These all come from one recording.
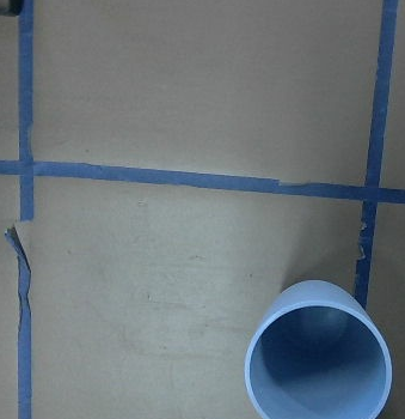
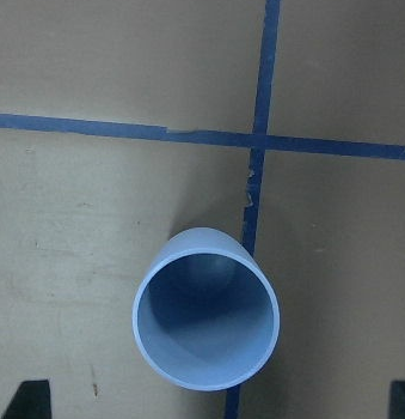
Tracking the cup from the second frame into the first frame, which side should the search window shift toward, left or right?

right

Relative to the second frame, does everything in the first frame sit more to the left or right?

right

